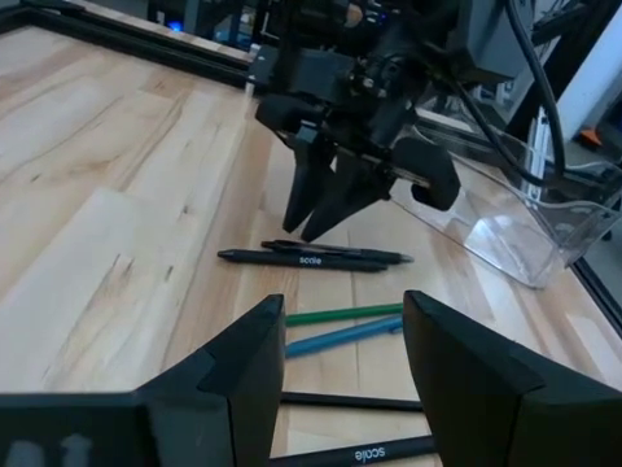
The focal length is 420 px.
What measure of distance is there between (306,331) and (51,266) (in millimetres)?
174

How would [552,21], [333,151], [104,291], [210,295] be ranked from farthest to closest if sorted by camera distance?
[552,21] > [333,151] > [210,295] > [104,291]

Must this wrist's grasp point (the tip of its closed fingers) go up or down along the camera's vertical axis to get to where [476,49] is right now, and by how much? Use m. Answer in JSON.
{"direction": "up", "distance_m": 0.140}

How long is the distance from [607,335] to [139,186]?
46.1 cm

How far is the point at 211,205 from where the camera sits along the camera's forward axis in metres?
0.38

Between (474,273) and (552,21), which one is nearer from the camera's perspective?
(474,273)

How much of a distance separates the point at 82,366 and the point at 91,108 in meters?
0.32

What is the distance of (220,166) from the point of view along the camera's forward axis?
0.43 m

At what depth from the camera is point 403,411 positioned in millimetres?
265

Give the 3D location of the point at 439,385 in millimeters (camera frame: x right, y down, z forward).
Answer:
(26, 30, 83)

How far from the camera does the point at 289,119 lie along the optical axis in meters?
0.37

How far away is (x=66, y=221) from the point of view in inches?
11.97

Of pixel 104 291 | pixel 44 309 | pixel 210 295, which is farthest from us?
pixel 210 295

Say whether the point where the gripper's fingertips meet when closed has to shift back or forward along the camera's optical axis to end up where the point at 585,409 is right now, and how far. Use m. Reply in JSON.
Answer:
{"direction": "back", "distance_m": 0.063}

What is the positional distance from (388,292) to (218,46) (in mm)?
554

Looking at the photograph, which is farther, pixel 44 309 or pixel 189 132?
pixel 189 132

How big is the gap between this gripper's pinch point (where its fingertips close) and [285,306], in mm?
201

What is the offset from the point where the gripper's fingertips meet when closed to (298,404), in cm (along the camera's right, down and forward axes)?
(-1.5, 8.0, 13.6)

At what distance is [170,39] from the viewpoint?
2.139ft

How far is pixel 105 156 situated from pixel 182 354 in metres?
0.23

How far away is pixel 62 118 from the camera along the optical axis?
41.0 cm

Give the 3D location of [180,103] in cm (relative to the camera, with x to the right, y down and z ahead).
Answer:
(-16.3, -16.3, 52.2)

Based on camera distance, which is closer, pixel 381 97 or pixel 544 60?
pixel 381 97

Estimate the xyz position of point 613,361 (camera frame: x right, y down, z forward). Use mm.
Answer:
(273, 115, 379)

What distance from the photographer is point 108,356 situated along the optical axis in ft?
0.76

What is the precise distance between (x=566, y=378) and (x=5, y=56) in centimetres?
61.3

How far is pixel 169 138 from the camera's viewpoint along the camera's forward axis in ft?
1.46
